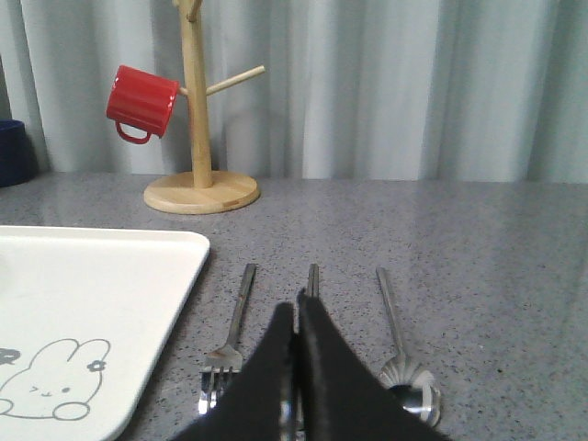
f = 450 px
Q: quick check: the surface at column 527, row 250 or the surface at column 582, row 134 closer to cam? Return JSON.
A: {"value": "surface at column 527, row 250"}
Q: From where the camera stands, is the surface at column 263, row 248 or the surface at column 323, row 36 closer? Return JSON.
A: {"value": "surface at column 263, row 248"}
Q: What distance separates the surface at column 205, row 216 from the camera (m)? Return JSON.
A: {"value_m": 0.537}
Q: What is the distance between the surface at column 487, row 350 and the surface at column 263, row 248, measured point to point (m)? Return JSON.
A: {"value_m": 0.227}
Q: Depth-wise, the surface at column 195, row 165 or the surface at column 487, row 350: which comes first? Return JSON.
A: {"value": "surface at column 487, row 350"}
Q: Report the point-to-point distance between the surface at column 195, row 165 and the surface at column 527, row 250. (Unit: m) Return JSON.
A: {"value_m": 0.399}
